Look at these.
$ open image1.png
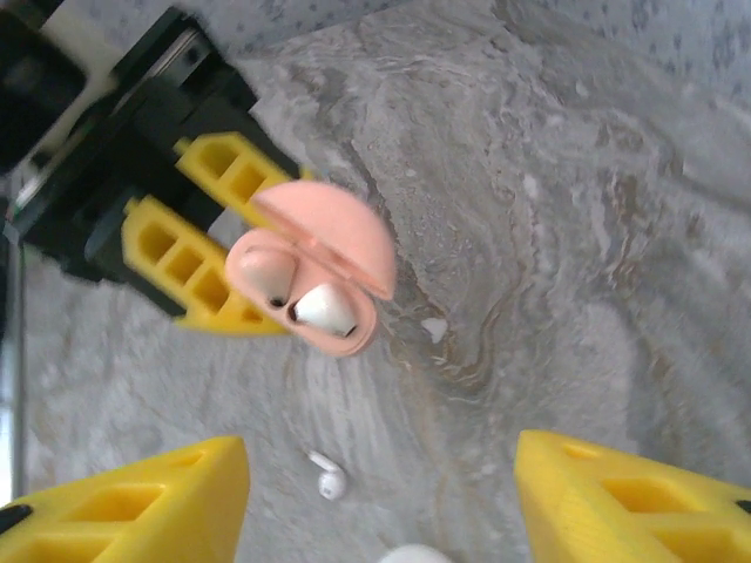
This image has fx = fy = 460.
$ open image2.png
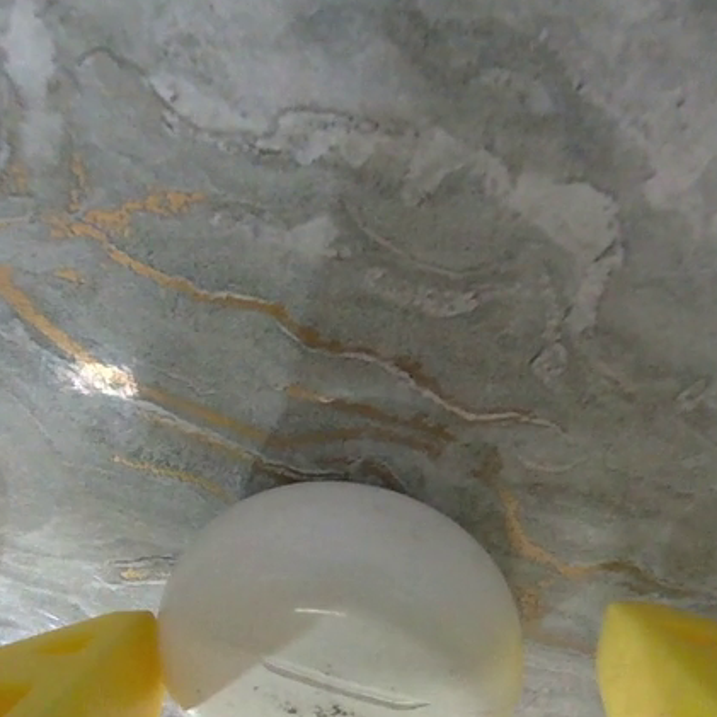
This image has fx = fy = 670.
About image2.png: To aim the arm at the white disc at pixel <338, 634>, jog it 0.005 m left and 0.013 m up.
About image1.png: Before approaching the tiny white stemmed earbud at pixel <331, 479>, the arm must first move 0.028 m left and 0.154 m down.
